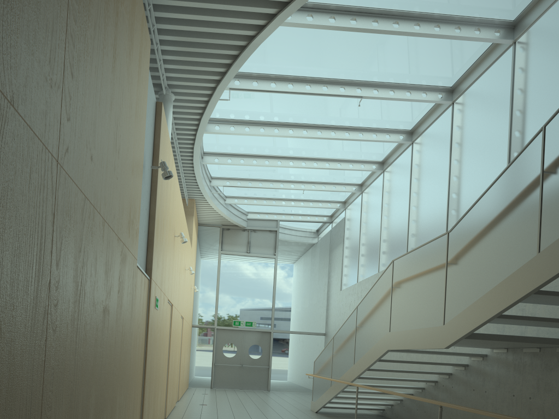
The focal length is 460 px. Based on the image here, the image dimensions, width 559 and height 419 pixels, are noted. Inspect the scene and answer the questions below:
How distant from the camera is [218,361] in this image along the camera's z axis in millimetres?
15335

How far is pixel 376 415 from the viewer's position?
982cm

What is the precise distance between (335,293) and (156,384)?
10.1 metres

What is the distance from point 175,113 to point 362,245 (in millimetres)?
6612

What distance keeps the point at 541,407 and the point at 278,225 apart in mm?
12368

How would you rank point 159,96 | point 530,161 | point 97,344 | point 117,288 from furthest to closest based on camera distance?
1. point 159,96
2. point 530,161
3. point 117,288
4. point 97,344

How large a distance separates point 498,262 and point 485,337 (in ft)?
3.28

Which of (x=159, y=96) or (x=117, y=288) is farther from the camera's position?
(x=159, y=96)

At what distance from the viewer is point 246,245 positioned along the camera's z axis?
1668 cm

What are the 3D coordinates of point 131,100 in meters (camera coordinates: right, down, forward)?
(-1.16, -0.81, 4.05)

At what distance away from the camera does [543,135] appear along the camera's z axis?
3.87 m

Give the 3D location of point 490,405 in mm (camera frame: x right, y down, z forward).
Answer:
(3006, 2674, 6088)

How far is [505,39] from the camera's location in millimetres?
7537

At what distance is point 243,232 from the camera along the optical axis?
16.8m

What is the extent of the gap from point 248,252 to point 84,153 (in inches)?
549

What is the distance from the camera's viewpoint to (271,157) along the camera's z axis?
39.7 ft

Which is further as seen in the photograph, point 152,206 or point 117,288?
point 152,206

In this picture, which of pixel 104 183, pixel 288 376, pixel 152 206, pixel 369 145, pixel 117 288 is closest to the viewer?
pixel 104 183

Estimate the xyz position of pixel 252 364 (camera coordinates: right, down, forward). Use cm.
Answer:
(-94, 525, 1545)

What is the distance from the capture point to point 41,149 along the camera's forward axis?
2061 millimetres

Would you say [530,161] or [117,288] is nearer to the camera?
[117,288]

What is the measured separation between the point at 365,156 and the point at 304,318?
6483 mm

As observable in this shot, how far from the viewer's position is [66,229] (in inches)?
92.8
